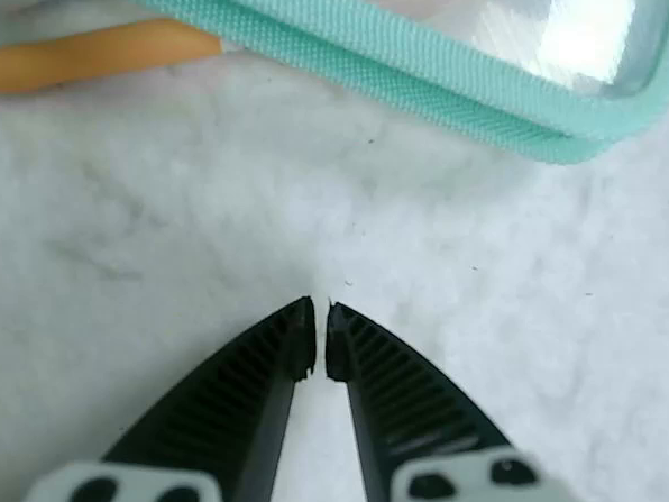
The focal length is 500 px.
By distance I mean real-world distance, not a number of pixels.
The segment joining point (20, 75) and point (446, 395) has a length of 0.140 m.
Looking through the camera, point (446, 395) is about 0.099 m away.
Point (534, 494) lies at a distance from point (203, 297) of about 0.113 m.
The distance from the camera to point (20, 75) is 0.144 m.
